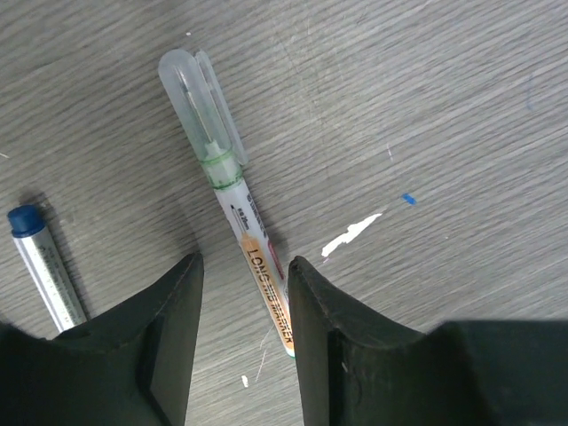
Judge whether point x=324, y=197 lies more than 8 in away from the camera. no
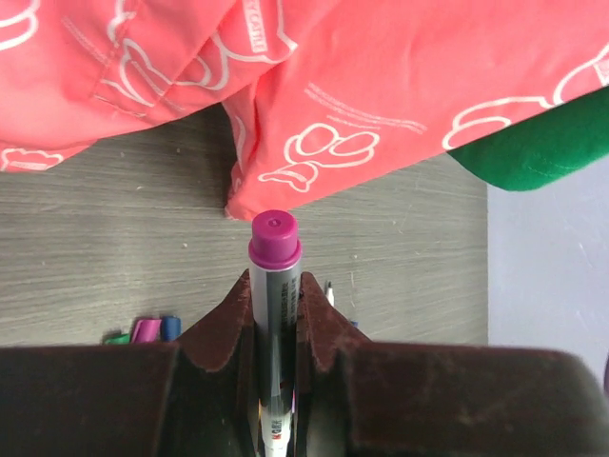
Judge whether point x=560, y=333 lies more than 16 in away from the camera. yes
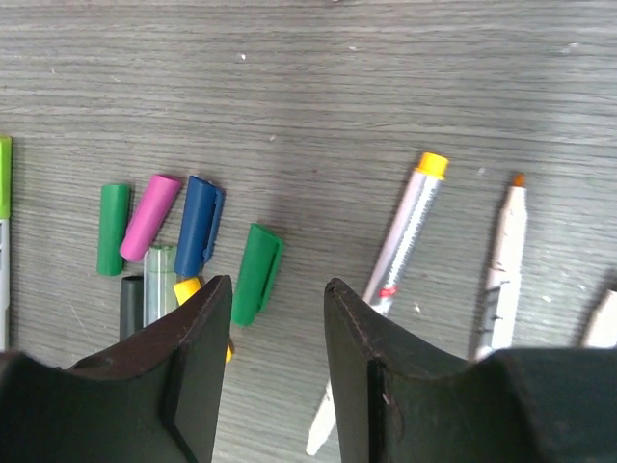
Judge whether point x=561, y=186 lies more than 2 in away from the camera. yes
